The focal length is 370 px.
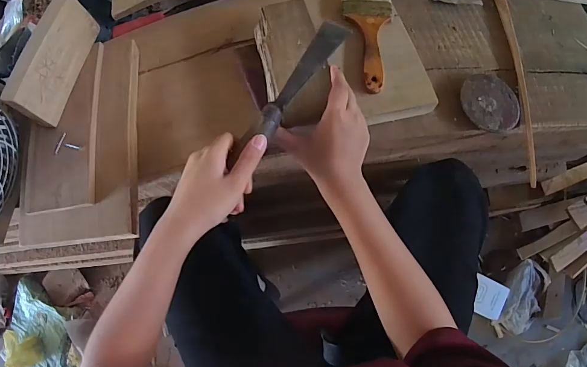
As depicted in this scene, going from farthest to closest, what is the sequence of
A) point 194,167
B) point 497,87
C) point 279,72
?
1. point 497,87
2. point 279,72
3. point 194,167

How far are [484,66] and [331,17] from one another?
249 mm

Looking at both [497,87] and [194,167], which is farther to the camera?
[497,87]

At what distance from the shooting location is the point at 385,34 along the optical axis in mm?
486

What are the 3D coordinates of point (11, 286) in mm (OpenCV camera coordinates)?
(-1119, 376, 1113)

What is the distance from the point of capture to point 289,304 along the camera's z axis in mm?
1051

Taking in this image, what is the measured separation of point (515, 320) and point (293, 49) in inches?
38.60

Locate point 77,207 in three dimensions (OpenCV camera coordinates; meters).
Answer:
(-0.274, 0.025, 0.415)

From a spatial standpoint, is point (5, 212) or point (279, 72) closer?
point (279, 72)

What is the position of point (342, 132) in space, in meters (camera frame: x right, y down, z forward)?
(0.054, -0.056, 0.405)

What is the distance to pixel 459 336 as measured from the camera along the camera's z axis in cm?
34.6

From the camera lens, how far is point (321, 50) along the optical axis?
1.281 feet

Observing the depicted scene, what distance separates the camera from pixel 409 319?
14.82 inches

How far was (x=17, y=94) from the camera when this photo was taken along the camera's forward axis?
14.11 inches

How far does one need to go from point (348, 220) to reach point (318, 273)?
2.344 feet

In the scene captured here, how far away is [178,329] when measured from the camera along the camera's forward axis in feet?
1.725

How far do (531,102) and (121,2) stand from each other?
67.0 cm

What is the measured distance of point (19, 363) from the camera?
3.145 ft

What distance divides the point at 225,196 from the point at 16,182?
0.422 m

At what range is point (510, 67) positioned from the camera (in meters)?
0.510

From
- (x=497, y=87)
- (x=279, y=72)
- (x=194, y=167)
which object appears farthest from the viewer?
(x=497, y=87)

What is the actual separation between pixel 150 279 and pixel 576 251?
868 mm
